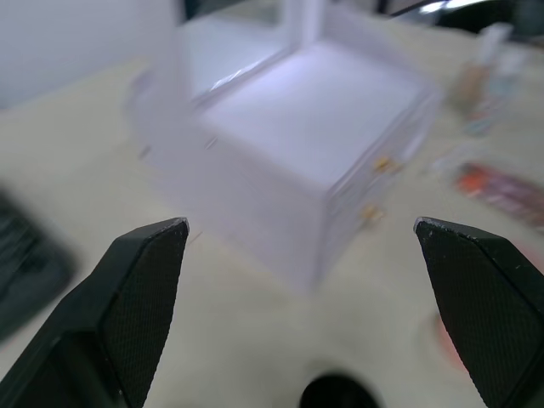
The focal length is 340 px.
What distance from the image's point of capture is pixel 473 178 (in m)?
0.368

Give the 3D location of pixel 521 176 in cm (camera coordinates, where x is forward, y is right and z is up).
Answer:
(36.9, 28.0, 2.8)

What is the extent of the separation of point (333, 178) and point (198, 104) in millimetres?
122

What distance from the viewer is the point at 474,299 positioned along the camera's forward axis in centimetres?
7.3

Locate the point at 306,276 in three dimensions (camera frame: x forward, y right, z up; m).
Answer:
(0.254, 0.027, -0.057)

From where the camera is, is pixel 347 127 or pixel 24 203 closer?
pixel 347 127

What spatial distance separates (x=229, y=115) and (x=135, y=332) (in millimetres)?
192

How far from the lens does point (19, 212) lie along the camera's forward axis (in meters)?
0.324

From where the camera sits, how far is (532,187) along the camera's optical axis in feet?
1.165

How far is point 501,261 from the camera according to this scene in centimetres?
6.8

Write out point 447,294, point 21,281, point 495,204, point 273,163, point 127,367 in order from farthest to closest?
point 495,204
point 21,281
point 273,163
point 447,294
point 127,367

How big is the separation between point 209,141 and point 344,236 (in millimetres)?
127

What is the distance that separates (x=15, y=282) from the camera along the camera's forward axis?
252mm

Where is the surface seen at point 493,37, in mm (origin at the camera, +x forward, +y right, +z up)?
(431, 289, 212)

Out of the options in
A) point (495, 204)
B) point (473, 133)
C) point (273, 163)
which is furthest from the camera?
point (473, 133)

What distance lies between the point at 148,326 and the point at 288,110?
0.199m

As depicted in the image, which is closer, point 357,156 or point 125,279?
point 125,279

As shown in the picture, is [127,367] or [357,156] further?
[357,156]

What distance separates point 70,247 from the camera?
0.306 metres

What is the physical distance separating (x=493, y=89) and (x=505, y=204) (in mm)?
152

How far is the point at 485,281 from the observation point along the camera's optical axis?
0.229ft

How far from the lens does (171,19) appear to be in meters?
0.186

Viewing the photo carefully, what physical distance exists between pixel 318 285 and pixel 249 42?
228 mm
